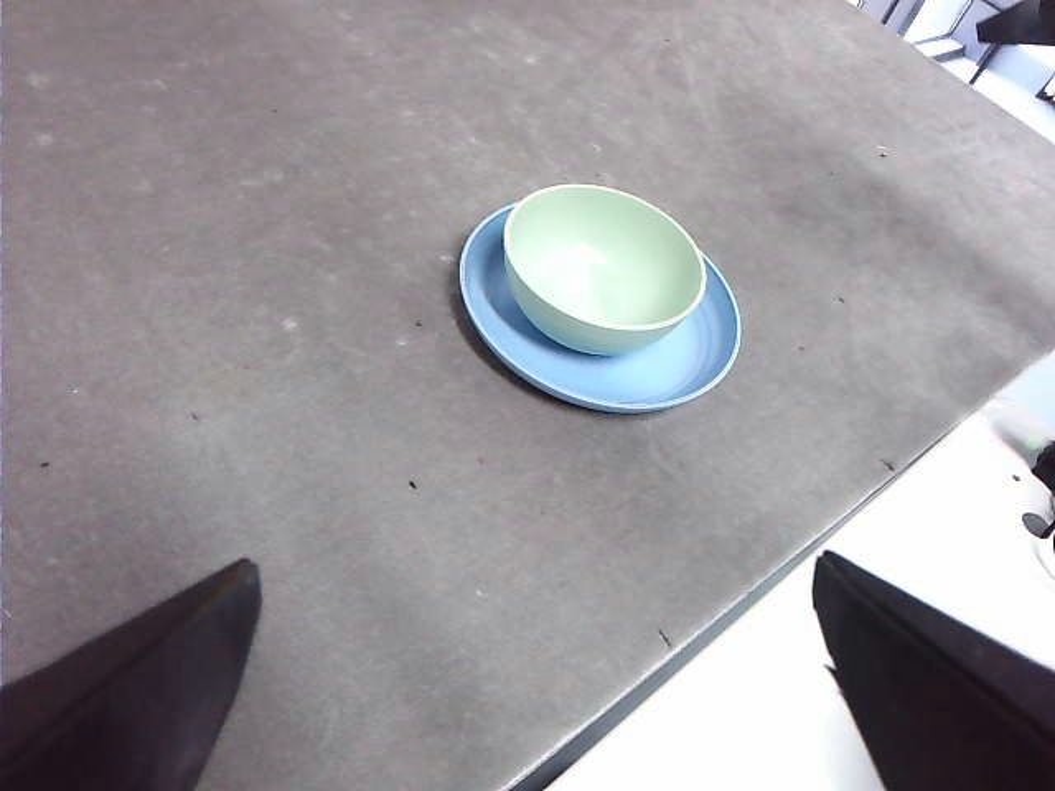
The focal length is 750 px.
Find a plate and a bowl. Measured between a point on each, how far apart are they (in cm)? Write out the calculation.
Plate: at (676, 369), depth ≈ 50.7 cm
Bowl: at (605, 272), depth ≈ 54.6 cm
Gap in the image plane ≈ 8.5 cm
Depth gap = 54.6 − 50.7 = 3.9 cm
Straight-line distance = √(gap in the image plane² + depth gap²) = √(8.5² + 3.9²) = 9.4 cm
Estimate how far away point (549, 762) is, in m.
0.347
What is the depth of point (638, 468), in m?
0.459
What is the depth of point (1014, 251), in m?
0.723
